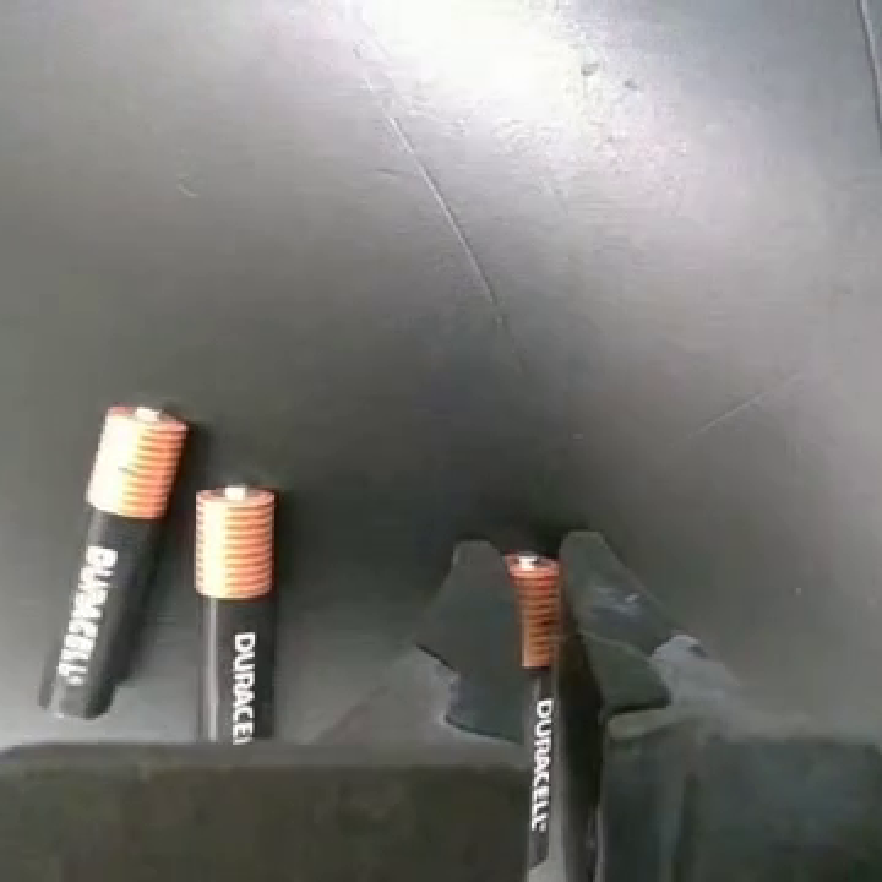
The gripper needs to line up with the copper-tipped battery located at (135, 452); what side-to-side move does that take?
50 millimetres left.
How far is the copper-tipped battery located at (135, 452) from me, looking through this camera?
Around 108 millimetres.
